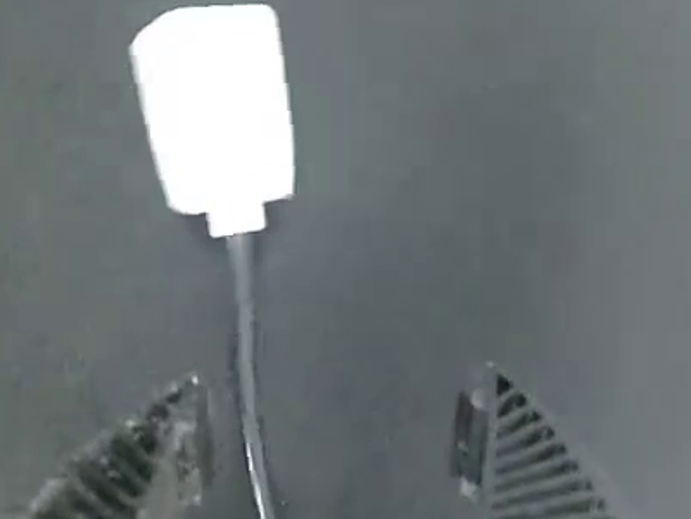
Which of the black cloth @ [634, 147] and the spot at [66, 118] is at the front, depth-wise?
The spot at [66, 118]

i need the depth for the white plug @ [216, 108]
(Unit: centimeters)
20.4 centimeters

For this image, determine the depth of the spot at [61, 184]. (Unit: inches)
7.5 inches

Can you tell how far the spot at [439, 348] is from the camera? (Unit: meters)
0.253 meters

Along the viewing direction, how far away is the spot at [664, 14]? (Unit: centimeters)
28.1 centimeters

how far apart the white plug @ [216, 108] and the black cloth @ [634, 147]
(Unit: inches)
6.0 inches

